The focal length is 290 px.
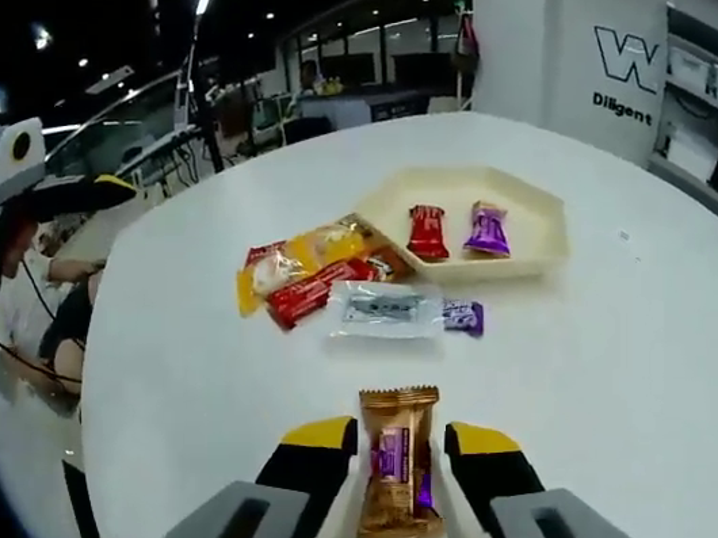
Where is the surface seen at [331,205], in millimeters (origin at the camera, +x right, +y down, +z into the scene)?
(-36, -80, 352)

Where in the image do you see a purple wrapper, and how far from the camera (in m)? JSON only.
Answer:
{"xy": [489, 229], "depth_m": 0.228}

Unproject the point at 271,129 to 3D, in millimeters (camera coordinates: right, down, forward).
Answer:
(-1406, -2168, 3943)

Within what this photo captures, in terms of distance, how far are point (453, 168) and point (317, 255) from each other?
0.693ft

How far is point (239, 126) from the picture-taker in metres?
3.844

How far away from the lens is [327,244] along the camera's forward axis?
9.73 inches

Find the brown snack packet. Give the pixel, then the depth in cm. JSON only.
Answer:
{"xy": [398, 464], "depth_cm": 10.7}

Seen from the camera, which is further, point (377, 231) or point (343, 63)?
point (343, 63)

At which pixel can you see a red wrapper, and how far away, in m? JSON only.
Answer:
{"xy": [424, 229], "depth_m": 0.243}

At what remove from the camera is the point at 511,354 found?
6.23 inches

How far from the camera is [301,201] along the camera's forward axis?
375 millimetres

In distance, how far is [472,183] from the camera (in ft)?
1.085

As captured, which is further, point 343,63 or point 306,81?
point 306,81

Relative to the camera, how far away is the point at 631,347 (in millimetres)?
134

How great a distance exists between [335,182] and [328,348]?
0.291 meters

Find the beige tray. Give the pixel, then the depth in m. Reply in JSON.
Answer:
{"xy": [530, 259], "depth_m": 0.179}

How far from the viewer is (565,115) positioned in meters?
1.680

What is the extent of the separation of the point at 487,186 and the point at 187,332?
14.33 inches

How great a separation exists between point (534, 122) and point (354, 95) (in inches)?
58.09

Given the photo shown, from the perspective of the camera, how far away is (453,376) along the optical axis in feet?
0.509

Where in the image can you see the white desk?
(652, 361)

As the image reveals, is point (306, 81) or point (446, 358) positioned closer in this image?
point (446, 358)
